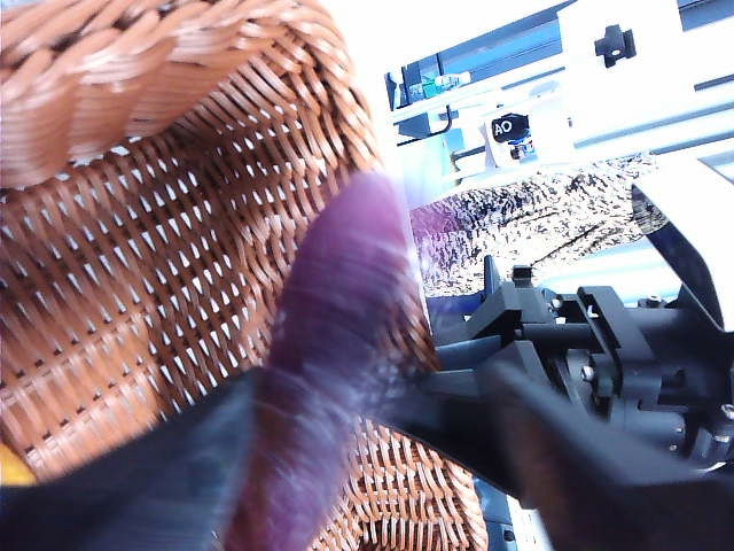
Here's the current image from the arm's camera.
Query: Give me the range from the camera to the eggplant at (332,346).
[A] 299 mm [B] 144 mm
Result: B
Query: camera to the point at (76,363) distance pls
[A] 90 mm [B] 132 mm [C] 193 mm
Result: C
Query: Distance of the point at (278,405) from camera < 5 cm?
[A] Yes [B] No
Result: B
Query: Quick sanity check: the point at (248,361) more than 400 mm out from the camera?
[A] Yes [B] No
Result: B
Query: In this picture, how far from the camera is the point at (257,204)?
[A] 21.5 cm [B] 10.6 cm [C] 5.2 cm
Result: A
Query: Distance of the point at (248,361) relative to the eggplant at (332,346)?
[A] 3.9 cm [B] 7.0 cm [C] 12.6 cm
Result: C
